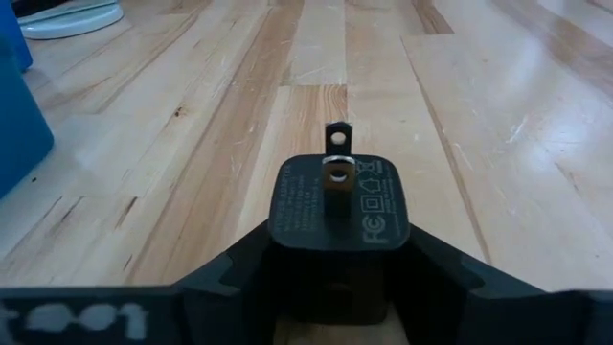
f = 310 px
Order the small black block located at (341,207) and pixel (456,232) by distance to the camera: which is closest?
It's the small black block located at (341,207).
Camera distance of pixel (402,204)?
Approximately 8.0 cm.
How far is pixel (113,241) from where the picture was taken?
Depth: 11.6 cm.
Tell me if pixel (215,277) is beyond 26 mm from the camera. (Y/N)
Y
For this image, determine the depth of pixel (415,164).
About 13.8 cm.
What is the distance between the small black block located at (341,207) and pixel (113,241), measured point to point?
About 9.2 cm apart.
